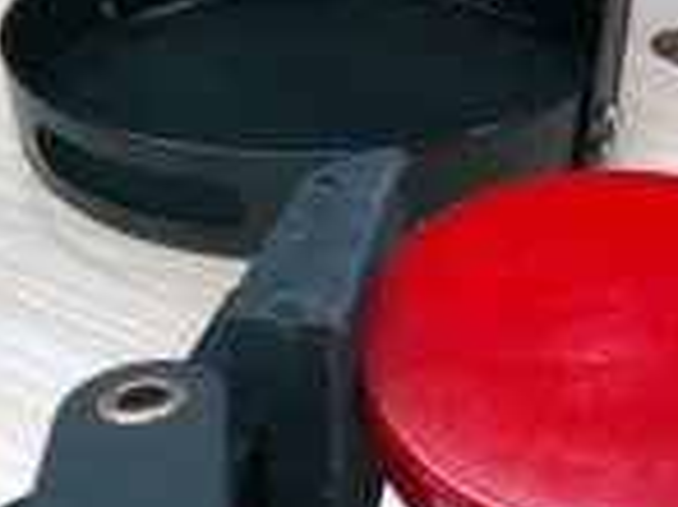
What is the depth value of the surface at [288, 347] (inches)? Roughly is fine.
3
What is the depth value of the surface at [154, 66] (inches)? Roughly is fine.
18
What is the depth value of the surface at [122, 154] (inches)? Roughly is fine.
13
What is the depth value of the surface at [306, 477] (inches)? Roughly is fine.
3
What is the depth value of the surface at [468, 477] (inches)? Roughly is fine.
3
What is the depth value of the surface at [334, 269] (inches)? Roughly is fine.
3
